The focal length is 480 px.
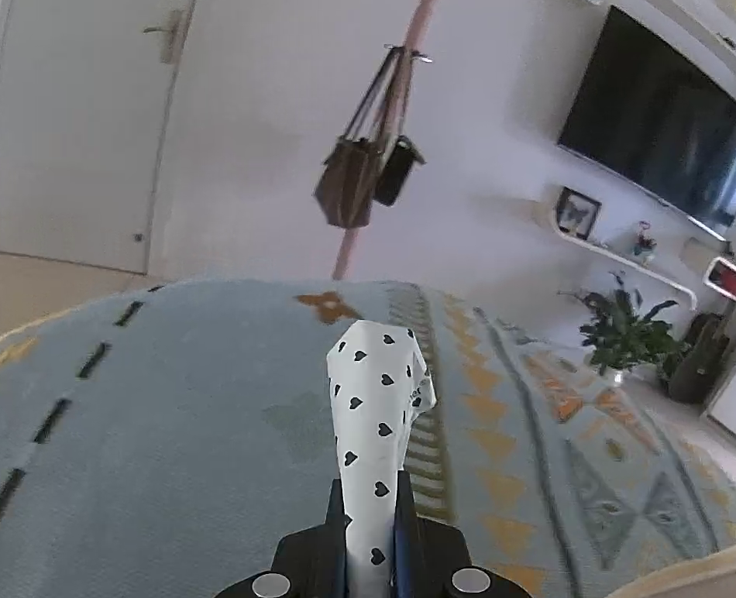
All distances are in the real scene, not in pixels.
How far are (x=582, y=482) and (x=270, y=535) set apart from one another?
0.582 ft

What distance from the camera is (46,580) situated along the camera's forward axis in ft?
0.347

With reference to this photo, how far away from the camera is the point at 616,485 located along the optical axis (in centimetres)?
24.1

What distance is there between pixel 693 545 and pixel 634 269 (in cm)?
199.1

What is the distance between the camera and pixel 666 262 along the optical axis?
6.341ft

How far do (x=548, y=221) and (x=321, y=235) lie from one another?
87.5cm

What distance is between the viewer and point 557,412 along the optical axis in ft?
0.928

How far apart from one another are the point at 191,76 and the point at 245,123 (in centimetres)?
27.0

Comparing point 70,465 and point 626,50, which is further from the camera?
point 626,50

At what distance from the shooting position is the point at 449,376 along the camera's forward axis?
0.277m

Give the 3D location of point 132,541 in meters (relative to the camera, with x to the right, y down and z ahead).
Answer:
(-0.081, 0.079, 0.132)

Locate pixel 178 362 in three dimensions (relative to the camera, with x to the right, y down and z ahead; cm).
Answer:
(-9.2, 2.9, 21.8)

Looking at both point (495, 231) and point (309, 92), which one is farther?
point (495, 231)

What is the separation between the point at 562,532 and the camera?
19.9 centimetres

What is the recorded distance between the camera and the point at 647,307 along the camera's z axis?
1.991m

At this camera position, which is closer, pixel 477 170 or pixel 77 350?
pixel 77 350

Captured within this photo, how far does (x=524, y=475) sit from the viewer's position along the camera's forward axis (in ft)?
0.742

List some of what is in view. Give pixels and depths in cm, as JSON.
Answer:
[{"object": "crumpled heart-print wrapper", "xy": [373, 404], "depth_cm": 11.9}]
